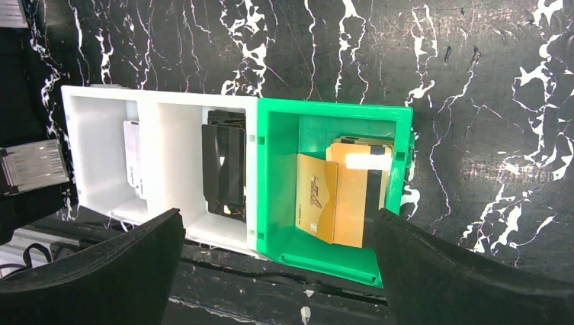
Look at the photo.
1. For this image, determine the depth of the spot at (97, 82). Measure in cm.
44.1 centimetres
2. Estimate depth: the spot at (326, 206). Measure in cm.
33.3 centimetres
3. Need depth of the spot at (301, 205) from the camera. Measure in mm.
352 millimetres
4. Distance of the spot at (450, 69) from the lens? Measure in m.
0.286 metres
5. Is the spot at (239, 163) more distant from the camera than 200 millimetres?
yes
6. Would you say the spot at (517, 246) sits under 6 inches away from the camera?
no
